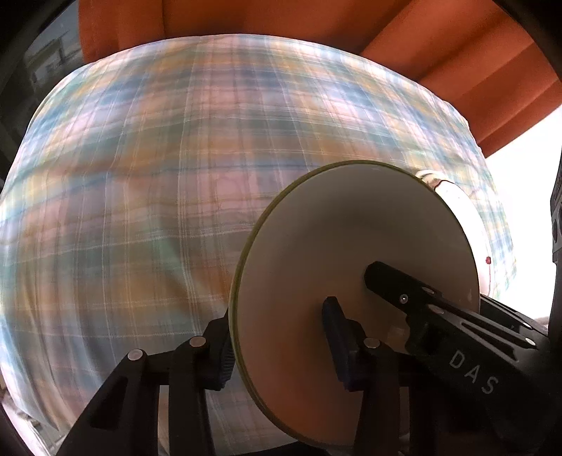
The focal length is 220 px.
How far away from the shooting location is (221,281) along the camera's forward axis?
15.2 centimetres

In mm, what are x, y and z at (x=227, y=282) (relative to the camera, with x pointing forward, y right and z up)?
(153, -41, -27)

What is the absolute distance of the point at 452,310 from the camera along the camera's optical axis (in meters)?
0.063

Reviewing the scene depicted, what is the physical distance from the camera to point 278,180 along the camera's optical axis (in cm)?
18.9

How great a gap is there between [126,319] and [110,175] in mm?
127

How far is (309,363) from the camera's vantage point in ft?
0.326

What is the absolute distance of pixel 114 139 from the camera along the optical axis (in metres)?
0.153

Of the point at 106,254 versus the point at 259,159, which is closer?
the point at 106,254

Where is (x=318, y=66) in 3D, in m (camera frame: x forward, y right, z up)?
(0.280, 0.061, 0.316)

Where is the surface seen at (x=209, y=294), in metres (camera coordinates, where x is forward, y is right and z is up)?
(0.147, -0.053, -0.036)

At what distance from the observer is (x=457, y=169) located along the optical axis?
0.320 meters

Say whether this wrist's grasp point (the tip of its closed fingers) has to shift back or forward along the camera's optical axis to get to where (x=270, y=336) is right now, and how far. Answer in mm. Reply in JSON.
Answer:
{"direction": "back", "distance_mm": 37}

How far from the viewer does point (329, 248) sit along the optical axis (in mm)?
115

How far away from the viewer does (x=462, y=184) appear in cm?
30.9

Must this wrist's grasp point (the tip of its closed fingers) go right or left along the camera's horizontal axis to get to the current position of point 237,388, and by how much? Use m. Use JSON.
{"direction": "left", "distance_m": 0.033}

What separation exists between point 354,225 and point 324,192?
0.032 m

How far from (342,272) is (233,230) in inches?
3.54

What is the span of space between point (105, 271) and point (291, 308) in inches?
5.73

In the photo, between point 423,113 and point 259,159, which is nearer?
point 259,159

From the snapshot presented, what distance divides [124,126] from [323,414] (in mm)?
293

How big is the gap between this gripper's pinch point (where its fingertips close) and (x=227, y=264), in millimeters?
53

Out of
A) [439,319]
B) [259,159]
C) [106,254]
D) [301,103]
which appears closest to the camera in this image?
[439,319]

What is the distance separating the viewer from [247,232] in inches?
6.60

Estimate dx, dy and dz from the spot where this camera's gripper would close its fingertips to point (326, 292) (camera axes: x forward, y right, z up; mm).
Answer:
(-14, 24, 9)

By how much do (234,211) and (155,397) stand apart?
0.466 ft

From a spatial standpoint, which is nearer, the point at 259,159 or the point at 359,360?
the point at 359,360

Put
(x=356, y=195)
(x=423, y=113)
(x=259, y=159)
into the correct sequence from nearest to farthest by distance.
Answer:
(x=356, y=195)
(x=259, y=159)
(x=423, y=113)
